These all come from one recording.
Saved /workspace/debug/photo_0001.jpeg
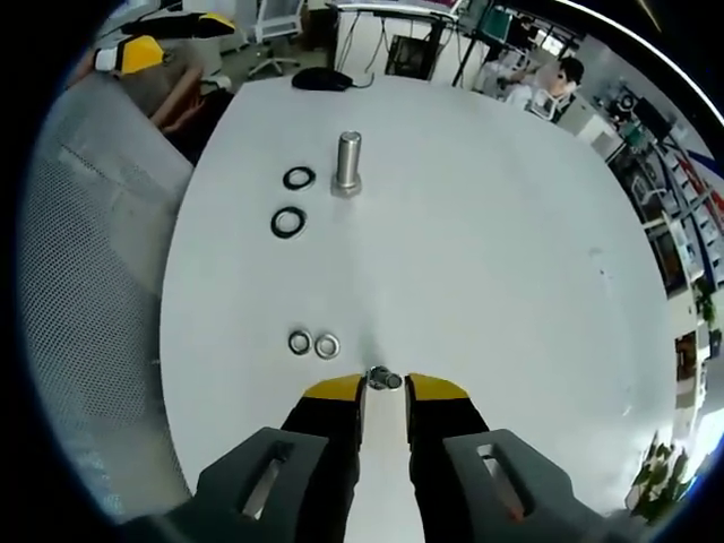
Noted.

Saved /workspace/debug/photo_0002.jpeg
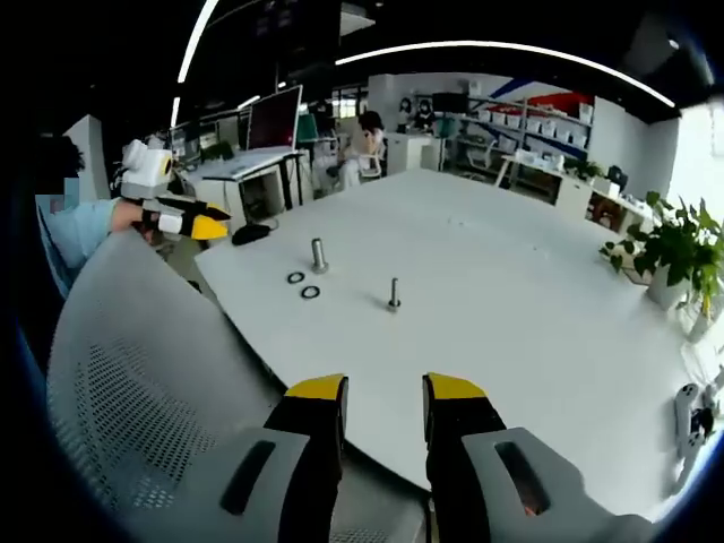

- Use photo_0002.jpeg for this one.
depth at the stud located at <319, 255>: 44cm.
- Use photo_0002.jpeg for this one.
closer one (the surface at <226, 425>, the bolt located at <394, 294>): The surface at <226, 425>.
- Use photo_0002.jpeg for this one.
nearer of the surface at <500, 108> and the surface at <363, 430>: The surface at <363, 430>.
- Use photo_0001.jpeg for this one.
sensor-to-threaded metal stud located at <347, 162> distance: 19cm.
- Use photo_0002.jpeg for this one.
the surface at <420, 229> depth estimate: 61cm.
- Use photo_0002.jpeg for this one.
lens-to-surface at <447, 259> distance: 50cm.
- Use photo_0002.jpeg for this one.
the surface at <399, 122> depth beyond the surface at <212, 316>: 473cm.
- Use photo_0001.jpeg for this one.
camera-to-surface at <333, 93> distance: 32cm.
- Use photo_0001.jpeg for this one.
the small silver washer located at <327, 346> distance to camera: 17cm.
